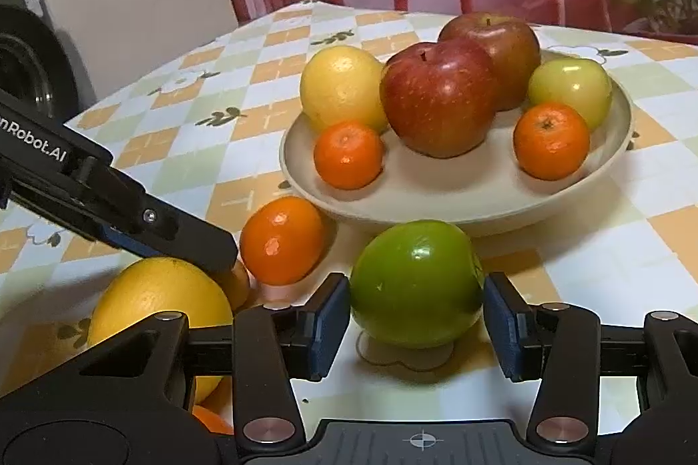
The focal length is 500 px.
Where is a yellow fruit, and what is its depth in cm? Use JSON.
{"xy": [148, 286], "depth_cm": 14.9}
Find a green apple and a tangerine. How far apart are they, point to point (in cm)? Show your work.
Green apple: pixel (419, 274), depth ≈ 13.9 cm
Tangerine: pixel (552, 139), depth ≈ 22.6 cm
Offset in the image plane ≈ 7.6 cm
Depth offset = 22.6 − 13.9 = 8.7 cm
Distance = √(offset in the image plane² + depth offset²) = √(7.6² + 8.7²) = 11.6 cm
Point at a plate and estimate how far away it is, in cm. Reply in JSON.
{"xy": [478, 190], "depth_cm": 24.6}
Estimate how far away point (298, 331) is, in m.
0.104
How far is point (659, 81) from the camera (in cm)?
32.4
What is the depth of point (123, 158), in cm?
36.2
